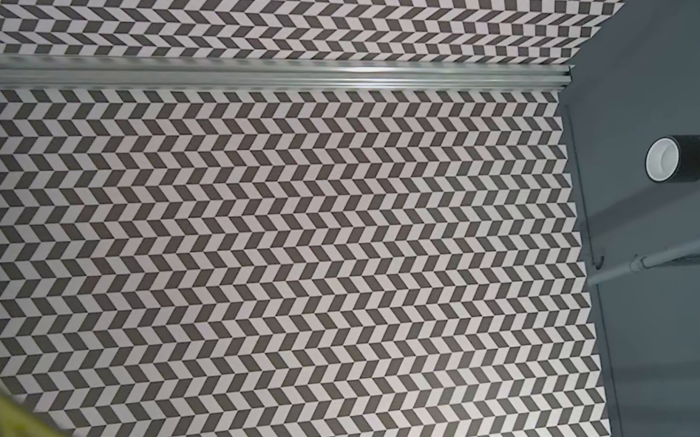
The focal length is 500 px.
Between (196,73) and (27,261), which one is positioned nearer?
(27,261)

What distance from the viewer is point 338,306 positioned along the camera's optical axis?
0.77 m

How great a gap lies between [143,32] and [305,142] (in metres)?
0.28

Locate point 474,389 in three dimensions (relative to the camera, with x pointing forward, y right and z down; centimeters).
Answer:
(77.9, 19.4, 25.5)

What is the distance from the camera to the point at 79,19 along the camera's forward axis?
642 millimetres

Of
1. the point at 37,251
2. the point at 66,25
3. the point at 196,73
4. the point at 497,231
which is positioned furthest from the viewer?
the point at 497,231

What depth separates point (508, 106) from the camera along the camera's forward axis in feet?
3.02

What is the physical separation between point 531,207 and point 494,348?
0.24 m

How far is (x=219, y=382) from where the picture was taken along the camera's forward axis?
698 mm

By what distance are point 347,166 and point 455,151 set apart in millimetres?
188

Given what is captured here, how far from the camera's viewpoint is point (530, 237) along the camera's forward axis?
869mm

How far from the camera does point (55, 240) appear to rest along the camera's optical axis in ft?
2.30

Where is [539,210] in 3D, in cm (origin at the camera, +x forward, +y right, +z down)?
(88.6, 31.7, -0.7)

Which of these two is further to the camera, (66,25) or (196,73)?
(196,73)

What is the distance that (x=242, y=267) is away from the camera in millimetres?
749

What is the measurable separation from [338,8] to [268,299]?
40.0 cm

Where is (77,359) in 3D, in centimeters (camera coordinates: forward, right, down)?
(66.4, -39.3, 19.1)

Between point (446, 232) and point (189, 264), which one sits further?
point (446, 232)

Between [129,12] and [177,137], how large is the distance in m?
0.18

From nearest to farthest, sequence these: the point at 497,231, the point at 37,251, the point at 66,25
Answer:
the point at 66,25
the point at 37,251
the point at 497,231

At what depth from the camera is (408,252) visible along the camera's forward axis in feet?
2.67

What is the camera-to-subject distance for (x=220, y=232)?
756 millimetres

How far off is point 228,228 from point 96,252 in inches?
7.90
